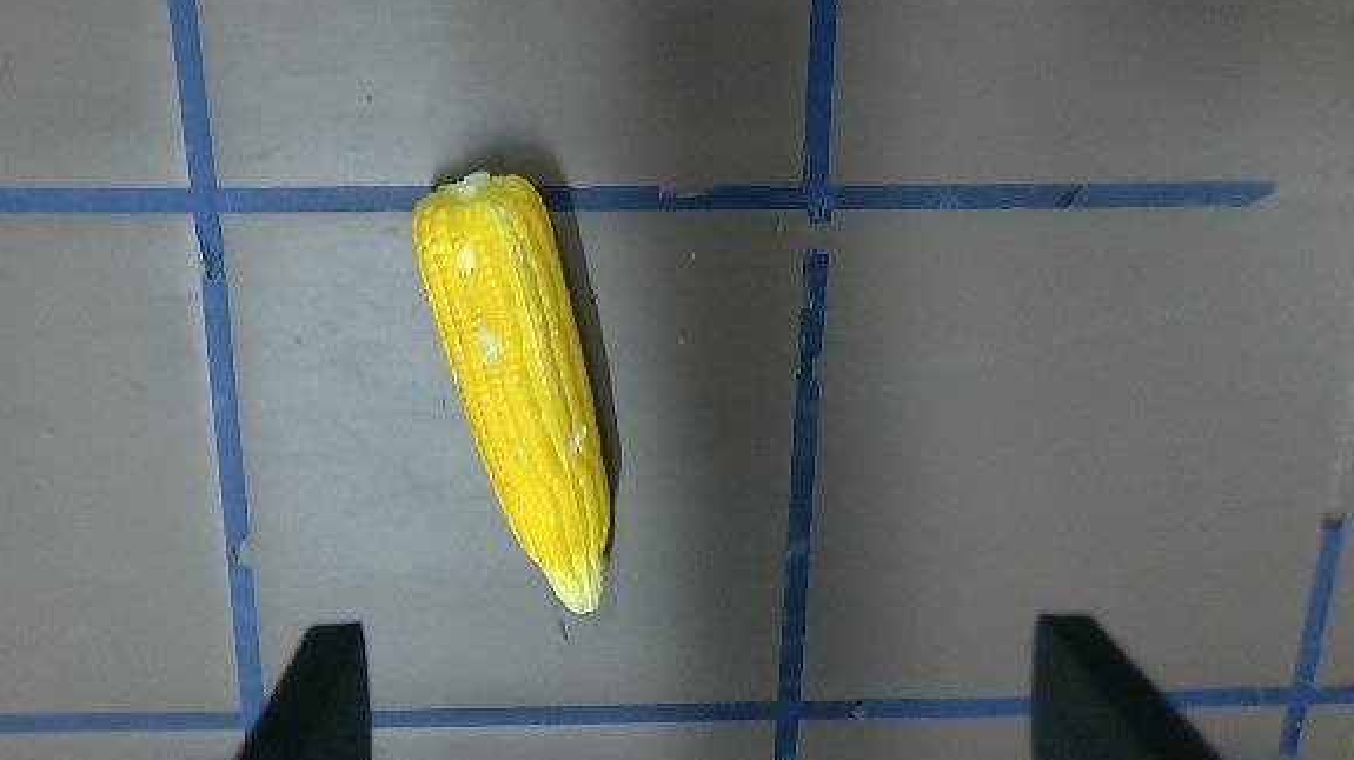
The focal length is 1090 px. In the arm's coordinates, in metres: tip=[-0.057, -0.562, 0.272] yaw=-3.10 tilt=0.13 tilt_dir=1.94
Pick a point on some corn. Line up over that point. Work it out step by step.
Corn: pixel (483, 231)
Where the gripper would land: (613, 240)
Error right in the picture ≈ -0.046 m
Error up in the picture ≈ 0.015 m
Picture right, in the arm's axes = (cos(yaw), sin(yaw)) = (cos(-3.10), sin(-3.10)) = (-0.999, -0.042)
Picture up, in the arm's axes = (-sin(yaw), cos(yaw)) = (0.042, -0.999)
Move = error right · picture right + error up · picture up = -0.046 · (-0.999, -0.042) + 0.015 · (0.042, -0.999) = (0.047, -0.013) m
New position = tip + move = (-0.057, -0.562) + (0.047, -0.013) = (-0.010, -0.575) m
Length of the move = √(0.047² + (-0.013)²) = 0.049 m
Lined up before the move (within 0.02 m)? 0.049 ≥ 0.02, so no
